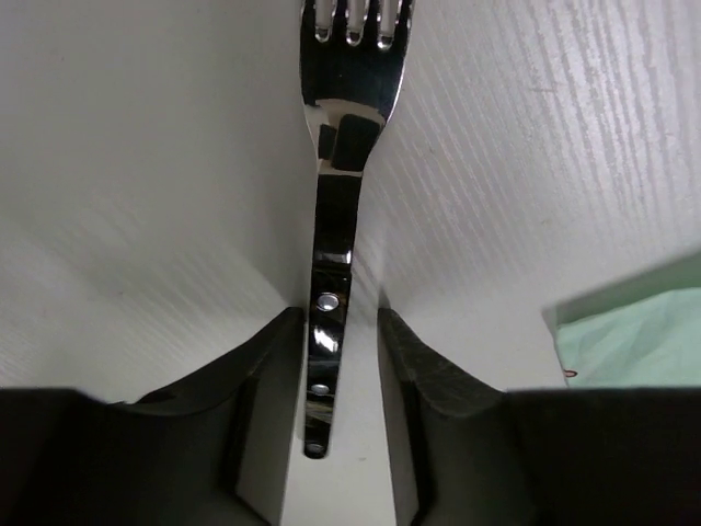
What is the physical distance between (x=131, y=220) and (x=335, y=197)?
0.064m

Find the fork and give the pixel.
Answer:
(333, 208)

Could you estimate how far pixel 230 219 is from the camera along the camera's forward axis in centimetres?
12.6

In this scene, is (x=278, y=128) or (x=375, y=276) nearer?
(x=278, y=128)

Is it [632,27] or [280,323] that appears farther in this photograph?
[280,323]

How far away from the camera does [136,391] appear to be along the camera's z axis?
0.183 meters

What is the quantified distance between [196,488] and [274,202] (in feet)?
0.257

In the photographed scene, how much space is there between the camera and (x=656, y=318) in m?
0.141

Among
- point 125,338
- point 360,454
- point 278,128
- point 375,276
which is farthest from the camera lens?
point 360,454

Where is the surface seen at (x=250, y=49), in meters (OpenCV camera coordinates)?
(-0.024, -0.050, 0.098)

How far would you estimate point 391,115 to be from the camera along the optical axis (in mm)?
104

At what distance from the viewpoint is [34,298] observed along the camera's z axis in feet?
0.497

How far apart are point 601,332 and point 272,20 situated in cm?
14.0

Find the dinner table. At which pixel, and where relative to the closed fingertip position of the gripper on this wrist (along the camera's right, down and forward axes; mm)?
[131, 164], offset (-55, -45, -32)

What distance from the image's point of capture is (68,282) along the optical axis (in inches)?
5.73

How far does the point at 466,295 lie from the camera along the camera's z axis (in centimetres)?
14.0

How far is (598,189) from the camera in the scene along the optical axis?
0.375 ft

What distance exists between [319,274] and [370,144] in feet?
0.137

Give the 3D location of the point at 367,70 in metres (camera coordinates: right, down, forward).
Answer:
(0.003, -0.044, 0.095)
